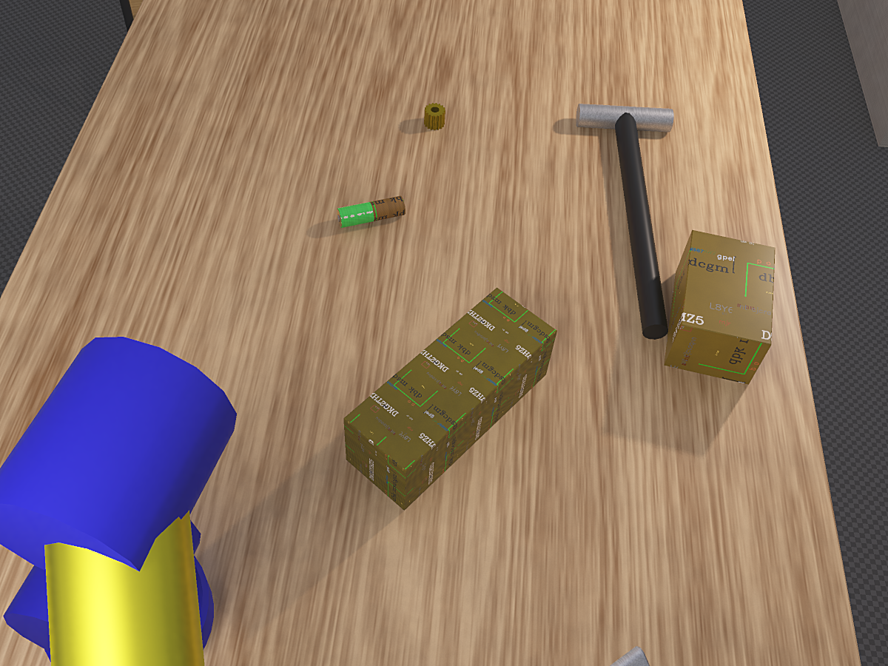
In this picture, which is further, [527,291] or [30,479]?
[527,291]

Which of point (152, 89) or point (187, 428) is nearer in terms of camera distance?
point (187, 428)

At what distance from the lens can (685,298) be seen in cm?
86.8

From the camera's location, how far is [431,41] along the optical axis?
1.185 meters

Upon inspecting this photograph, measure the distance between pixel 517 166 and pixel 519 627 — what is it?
53.0cm

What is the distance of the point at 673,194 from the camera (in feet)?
3.425

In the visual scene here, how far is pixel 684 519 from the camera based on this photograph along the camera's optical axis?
80.6 cm

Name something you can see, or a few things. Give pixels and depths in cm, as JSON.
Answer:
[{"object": "hammer", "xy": [636, 200], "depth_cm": 100.0}]

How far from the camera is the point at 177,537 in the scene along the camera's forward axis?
18.43 inches

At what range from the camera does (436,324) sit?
91.7 centimetres

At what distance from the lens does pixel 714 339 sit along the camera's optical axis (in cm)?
85.4

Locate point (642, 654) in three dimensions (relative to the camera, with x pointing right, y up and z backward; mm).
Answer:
(104, -168, -488)

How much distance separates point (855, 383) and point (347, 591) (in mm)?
1642

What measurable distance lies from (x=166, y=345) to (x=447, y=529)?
1.059ft

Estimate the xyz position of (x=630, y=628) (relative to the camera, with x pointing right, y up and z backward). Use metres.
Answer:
(0.150, -0.237, -0.746)

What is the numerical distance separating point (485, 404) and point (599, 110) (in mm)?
455

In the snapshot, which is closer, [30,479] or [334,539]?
[30,479]

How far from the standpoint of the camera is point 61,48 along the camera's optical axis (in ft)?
8.527
